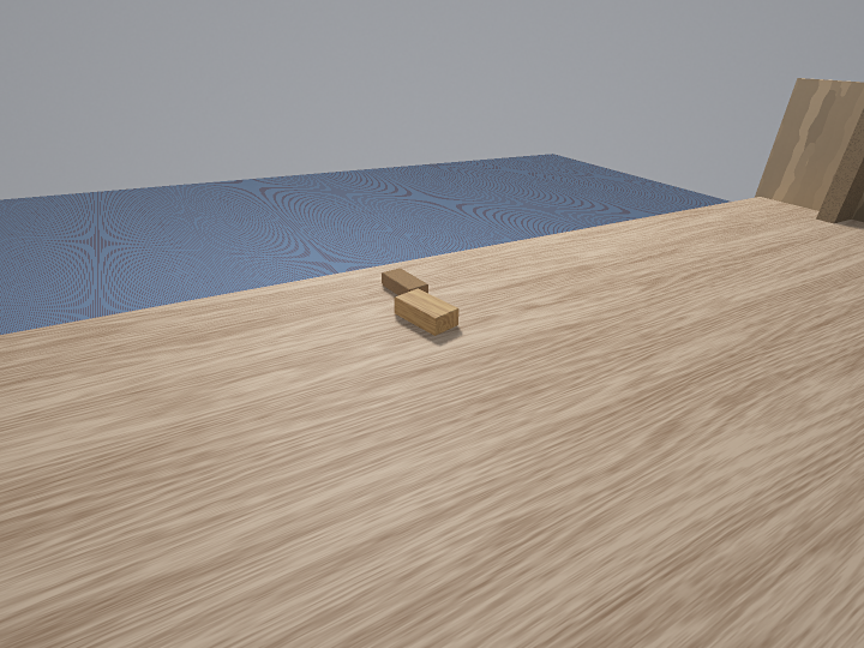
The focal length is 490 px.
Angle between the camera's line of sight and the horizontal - 29°
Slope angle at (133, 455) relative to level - 0°
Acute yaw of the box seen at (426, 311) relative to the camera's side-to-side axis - 46°
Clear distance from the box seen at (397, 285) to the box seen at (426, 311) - 0.4 inches
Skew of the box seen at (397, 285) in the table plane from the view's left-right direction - 52°
